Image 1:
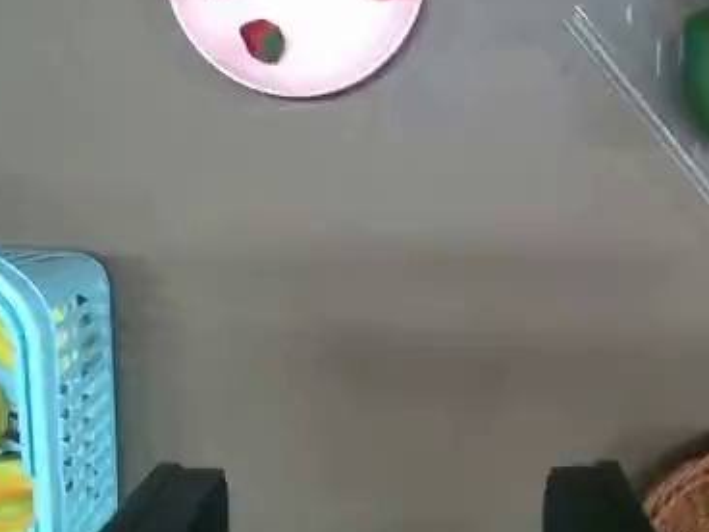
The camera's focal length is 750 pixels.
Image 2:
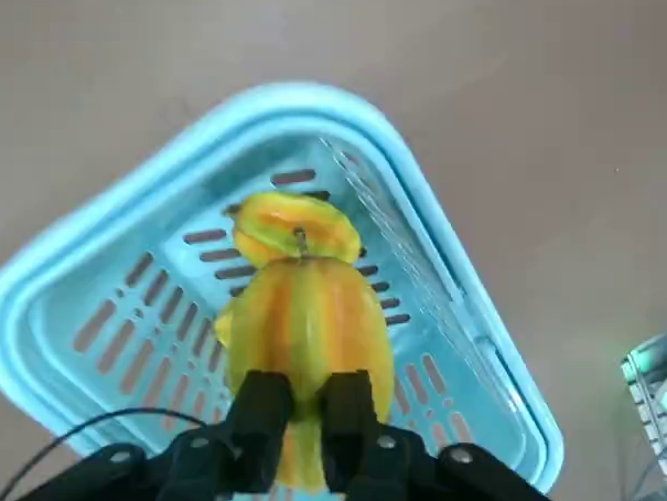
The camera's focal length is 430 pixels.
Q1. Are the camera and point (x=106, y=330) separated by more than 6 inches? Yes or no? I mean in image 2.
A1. yes

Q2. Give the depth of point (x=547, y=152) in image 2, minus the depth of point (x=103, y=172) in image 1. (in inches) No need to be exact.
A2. -10 inches

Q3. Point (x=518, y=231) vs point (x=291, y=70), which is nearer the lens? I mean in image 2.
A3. point (x=291, y=70)

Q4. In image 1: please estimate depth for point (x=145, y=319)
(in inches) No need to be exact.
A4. 26 inches

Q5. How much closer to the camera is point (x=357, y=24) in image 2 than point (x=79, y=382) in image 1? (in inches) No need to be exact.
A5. 10 inches

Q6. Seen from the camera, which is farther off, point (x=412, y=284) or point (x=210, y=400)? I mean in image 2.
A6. point (x=412, y=284)

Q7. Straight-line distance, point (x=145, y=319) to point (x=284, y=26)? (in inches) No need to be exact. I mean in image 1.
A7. 11 inches

